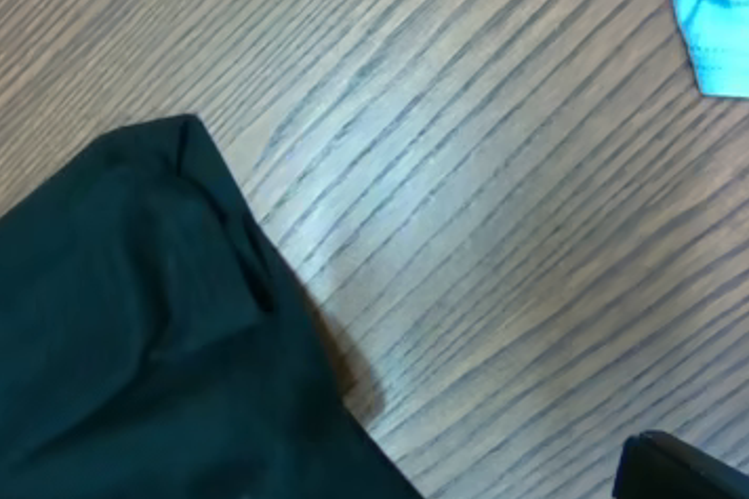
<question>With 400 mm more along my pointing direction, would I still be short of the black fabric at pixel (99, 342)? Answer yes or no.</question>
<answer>No.</answer>
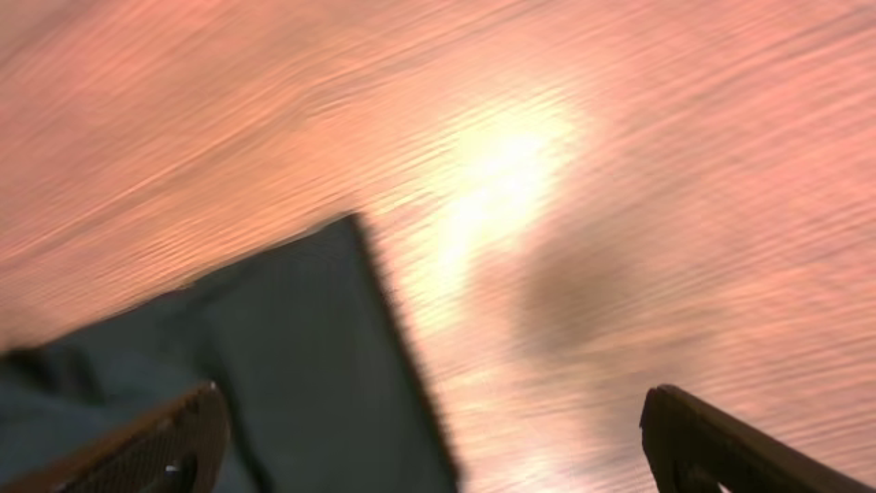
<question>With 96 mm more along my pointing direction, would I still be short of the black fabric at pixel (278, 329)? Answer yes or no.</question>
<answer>Yes.</answer>
